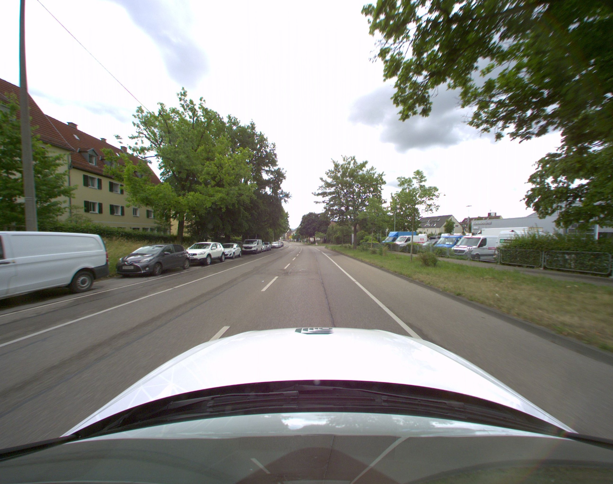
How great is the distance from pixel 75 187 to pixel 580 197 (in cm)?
2319

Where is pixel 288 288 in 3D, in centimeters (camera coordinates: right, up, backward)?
(-73, -156, -763)

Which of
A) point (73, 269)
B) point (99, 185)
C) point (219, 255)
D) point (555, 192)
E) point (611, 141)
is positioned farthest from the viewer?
point (99, 185)

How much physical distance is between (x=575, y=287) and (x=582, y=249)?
5.57m

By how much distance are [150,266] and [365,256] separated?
14924 millimetres

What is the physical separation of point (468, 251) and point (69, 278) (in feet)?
76.7

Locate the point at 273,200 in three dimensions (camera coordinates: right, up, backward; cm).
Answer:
(-735, 763, -4466)

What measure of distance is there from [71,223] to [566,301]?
102 ft

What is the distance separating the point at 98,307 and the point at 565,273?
15.9 metres

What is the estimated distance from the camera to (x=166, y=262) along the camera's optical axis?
11.7 metres

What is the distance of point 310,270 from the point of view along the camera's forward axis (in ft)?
41.0

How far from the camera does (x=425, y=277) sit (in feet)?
27.4

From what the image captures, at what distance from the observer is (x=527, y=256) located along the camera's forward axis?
11763 mm

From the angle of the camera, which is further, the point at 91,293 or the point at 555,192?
the point at 555,192

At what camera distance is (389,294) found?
6.60 m

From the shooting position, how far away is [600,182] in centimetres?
877

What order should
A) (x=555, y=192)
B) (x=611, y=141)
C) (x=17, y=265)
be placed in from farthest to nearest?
(x=555, y=192) → (x=17, y=265) → (x=611, y=141)

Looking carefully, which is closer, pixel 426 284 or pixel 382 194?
pixel 426 284

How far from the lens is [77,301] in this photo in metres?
6.22

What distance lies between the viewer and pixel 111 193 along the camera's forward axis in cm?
2971

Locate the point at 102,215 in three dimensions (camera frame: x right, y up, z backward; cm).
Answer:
(-2574, 311, -2840)

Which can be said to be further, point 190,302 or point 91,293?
point 91,293

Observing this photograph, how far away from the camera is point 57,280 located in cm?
656
